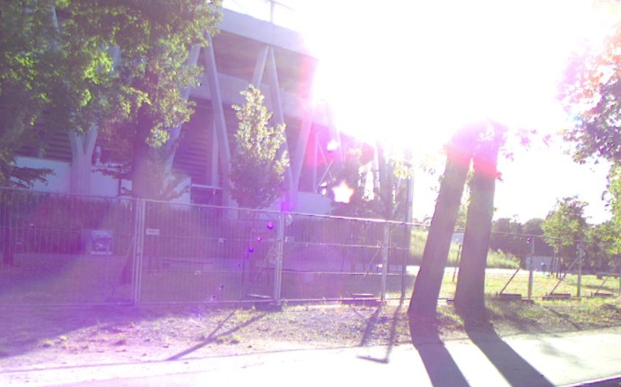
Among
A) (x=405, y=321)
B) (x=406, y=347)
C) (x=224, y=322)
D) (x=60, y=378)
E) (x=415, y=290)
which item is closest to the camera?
(x=60, y=378)

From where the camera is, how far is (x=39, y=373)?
6753 millimetres

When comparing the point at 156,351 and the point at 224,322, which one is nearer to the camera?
the point at 156,351

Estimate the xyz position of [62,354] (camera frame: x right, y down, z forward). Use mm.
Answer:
(-2781, 1725, 7918)

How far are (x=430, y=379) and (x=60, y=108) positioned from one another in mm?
10584

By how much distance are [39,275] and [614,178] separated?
16.3 metres

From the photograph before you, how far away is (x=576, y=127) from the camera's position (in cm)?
2272

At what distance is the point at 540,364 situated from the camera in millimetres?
9713

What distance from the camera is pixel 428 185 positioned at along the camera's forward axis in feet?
44.8

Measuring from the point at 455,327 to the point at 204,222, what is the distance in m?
48.0

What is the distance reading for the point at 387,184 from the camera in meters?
40.0

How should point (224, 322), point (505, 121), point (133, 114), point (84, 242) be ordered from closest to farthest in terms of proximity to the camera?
point (224, 322) < point (505, 121) < point (133, 114) < point (84, 242)

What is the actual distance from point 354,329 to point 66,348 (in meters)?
5.20

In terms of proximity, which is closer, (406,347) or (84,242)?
(406,347)

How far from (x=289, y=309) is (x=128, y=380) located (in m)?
7.96

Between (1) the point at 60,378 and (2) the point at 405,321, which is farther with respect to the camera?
(2) the point at 405,321

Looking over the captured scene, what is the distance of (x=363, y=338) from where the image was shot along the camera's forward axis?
1112 cm

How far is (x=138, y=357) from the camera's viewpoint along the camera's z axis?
8.13 meters

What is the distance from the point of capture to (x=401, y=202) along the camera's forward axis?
39.8m

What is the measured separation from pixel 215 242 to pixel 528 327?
4214cm

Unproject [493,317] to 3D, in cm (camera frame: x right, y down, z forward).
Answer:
(363, 242, 1523)

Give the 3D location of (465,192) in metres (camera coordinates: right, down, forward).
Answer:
(2.75, 0.01, 13.86)

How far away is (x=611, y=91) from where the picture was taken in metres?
23.3
